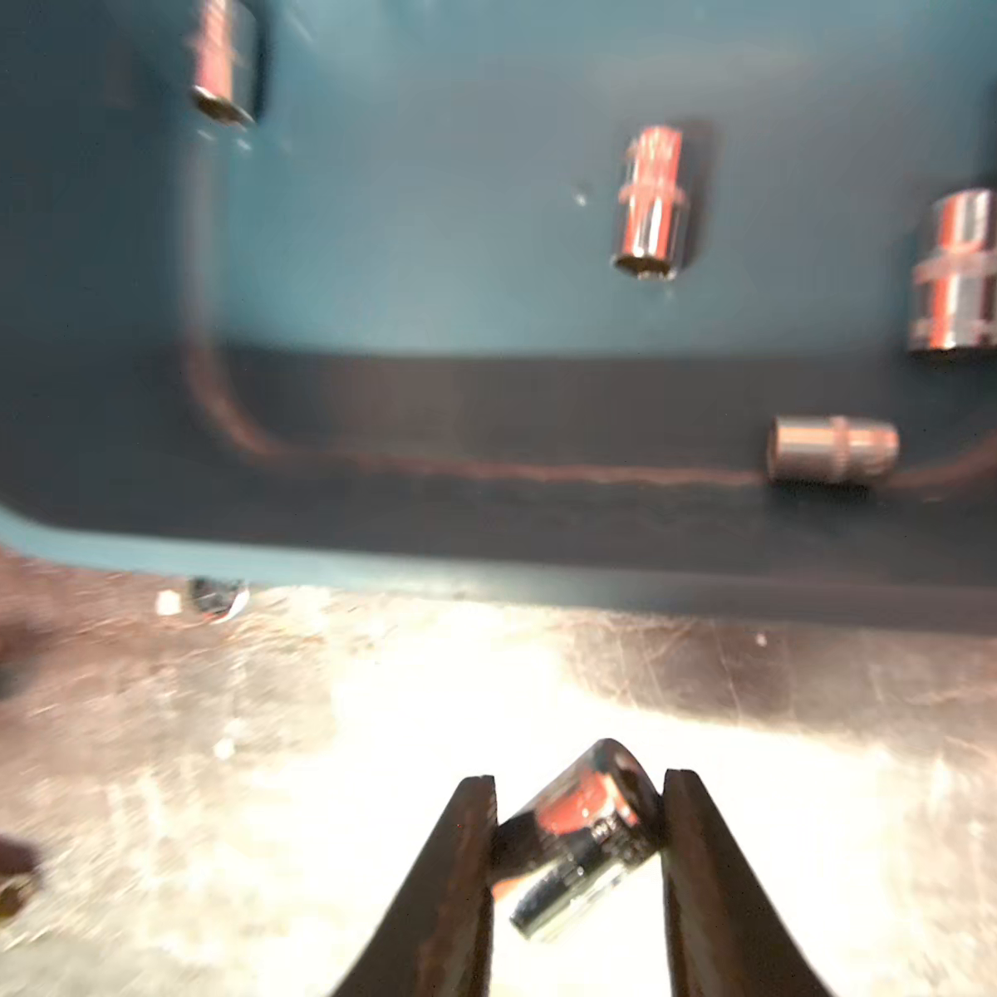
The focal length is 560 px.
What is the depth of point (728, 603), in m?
0.075
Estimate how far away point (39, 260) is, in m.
0.125
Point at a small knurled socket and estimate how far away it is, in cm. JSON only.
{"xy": [819, 448], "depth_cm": 12.0}
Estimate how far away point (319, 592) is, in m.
0.159
